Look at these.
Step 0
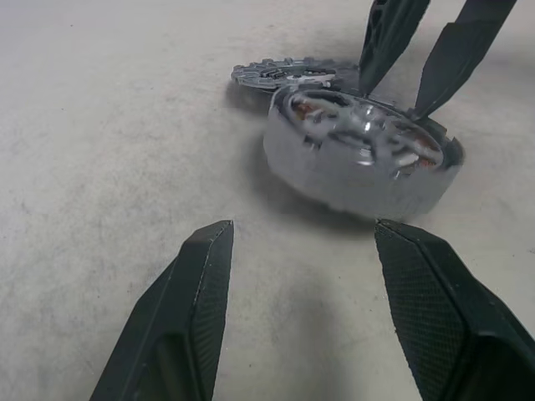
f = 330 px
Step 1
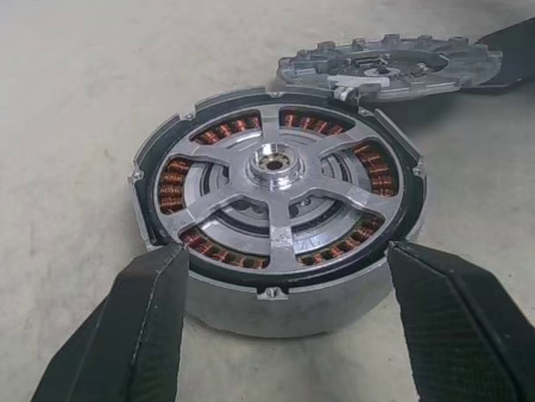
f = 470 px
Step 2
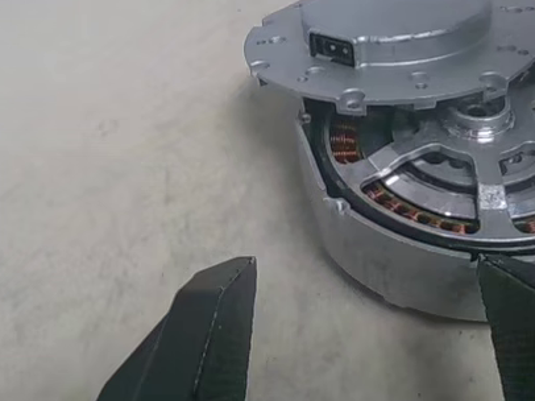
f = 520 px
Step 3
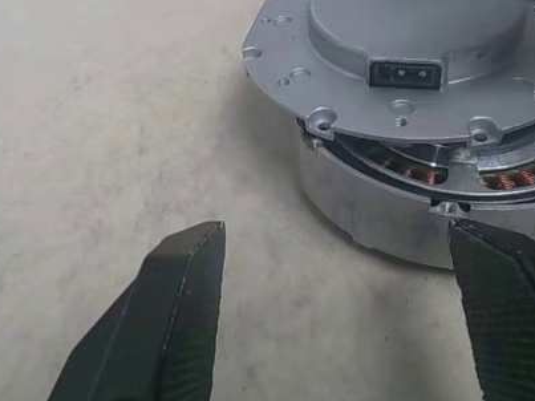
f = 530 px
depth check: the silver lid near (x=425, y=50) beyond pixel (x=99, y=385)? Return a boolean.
true

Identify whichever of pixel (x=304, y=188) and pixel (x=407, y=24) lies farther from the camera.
I'd go with pixel (x=304, y=188).

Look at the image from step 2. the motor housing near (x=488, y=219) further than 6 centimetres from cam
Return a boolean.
true

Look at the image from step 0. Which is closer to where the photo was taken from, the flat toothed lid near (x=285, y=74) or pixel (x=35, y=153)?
Pixel (x=35, y=153), it seems.

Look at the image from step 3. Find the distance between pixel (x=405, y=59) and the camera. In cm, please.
That's 11.4 centimetres.

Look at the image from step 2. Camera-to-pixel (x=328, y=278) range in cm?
Roughly 13.0 centimetres.

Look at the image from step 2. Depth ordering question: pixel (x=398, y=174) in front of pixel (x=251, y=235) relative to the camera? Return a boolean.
true

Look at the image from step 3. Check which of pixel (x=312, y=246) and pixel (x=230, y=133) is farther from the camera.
The more distant is pixel (x=230, y=133).

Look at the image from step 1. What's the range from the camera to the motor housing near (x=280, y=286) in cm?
It's 11.5 centimetres away.

